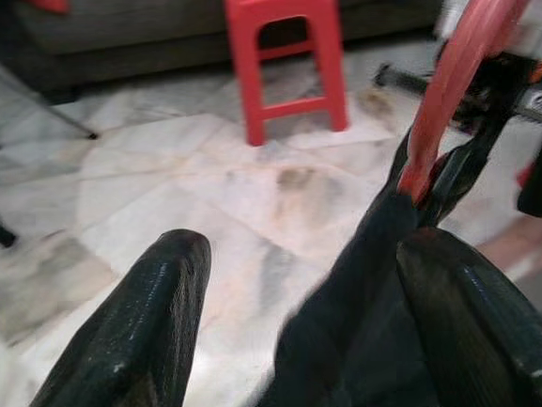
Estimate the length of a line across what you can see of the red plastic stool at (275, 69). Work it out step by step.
Real span ≈ 29.7 cm
Opposite edges: (238, 73), (341, 63)
Span in pixels = sqrt((341 - 238)^2 + (73 - 63)^2) = 103 px
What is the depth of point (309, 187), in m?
1.117
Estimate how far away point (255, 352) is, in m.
0.876
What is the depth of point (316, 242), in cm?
101.6
